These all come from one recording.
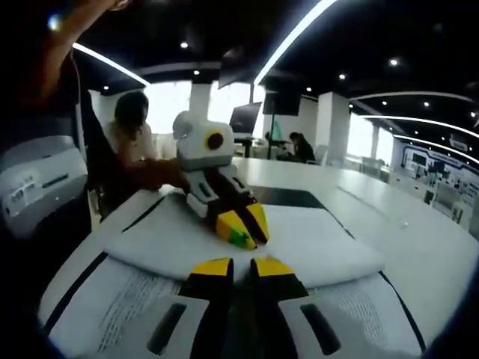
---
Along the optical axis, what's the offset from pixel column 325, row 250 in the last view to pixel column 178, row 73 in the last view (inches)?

128.8 inches

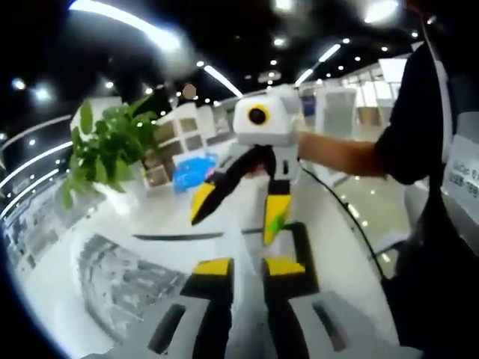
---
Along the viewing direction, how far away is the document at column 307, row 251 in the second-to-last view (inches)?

6.3 inches

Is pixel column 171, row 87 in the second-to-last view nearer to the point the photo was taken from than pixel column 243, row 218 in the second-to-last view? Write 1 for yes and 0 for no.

0

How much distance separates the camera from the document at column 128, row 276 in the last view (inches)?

5.8 inches

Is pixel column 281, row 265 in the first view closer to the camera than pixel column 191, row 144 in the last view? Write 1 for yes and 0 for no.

1

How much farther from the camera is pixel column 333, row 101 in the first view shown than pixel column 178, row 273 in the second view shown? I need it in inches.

131.9 inches

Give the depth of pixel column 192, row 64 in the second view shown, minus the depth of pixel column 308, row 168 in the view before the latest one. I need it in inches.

75.4 inches

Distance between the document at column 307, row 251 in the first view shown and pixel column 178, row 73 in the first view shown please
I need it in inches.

196.4 inches

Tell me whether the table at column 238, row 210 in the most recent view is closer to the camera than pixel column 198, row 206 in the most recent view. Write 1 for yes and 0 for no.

0

